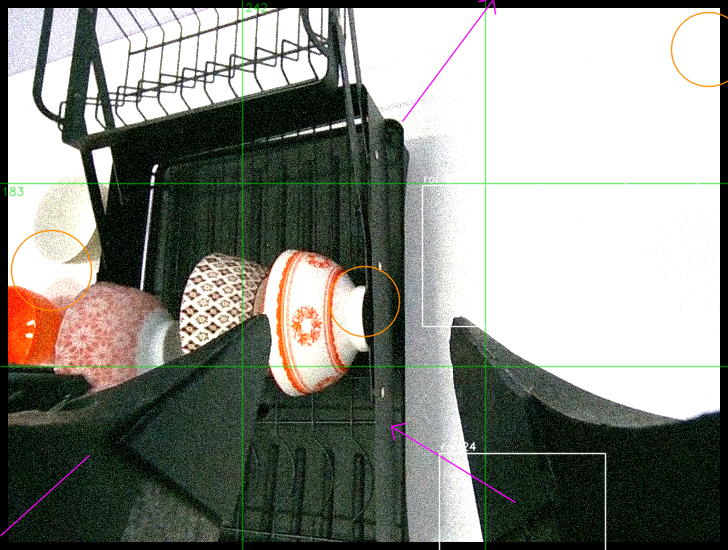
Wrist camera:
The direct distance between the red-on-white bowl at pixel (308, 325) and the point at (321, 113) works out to 19.4 cm.
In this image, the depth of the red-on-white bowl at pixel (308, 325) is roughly 29.6 cm.
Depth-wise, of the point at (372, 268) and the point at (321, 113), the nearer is the point at (372, 268).
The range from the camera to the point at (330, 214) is 43.3 cm.
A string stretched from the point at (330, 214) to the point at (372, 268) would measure 12.5 cm.
